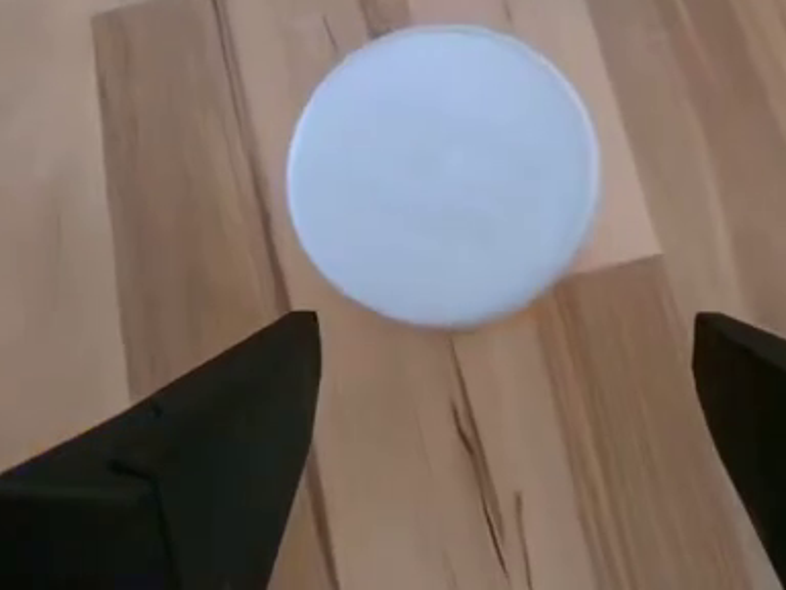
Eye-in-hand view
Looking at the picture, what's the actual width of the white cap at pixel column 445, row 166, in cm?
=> 4.3 centimetres.
